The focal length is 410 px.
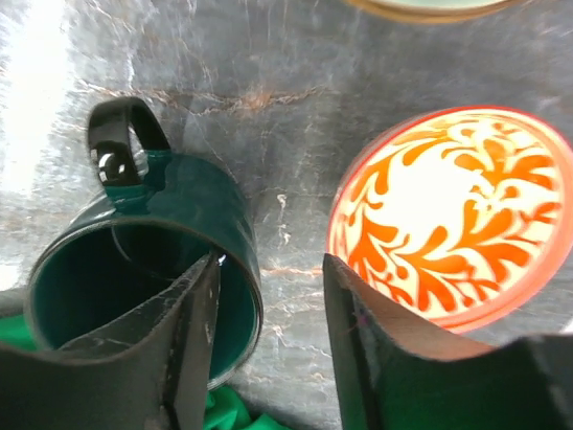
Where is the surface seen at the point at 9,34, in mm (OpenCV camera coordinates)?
(-127, -83, 182)

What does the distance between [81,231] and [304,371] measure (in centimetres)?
20.8

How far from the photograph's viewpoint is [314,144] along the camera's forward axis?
0.220 m

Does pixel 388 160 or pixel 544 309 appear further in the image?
pixel 544 309

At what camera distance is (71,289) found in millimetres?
177

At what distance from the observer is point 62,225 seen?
227 mm

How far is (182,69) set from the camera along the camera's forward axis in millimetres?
196

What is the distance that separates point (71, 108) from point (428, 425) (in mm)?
207

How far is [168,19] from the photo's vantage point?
186mm

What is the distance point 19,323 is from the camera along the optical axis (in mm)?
236

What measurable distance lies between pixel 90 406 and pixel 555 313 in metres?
0.326

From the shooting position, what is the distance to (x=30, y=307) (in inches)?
5.84

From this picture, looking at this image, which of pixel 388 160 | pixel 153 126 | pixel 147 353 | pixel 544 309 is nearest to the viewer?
pixel 147 353

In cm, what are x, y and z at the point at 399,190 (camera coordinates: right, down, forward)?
(6.1, -1.3, 22.1)

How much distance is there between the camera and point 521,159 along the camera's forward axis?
0.630 ft

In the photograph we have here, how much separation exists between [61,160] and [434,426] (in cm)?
21.4

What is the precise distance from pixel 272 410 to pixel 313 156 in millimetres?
201

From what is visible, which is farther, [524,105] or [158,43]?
[524,105]

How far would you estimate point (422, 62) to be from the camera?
206 millimetres

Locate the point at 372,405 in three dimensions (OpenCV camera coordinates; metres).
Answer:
(0.017, 0.038, 0.081)

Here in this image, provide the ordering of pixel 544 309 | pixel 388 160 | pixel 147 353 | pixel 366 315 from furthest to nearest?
pixel 544 309 → pixel 388 160 → pixel 366 315 → pixel 147 353

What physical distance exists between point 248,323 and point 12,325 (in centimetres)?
16.0

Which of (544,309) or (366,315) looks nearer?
(366,315)
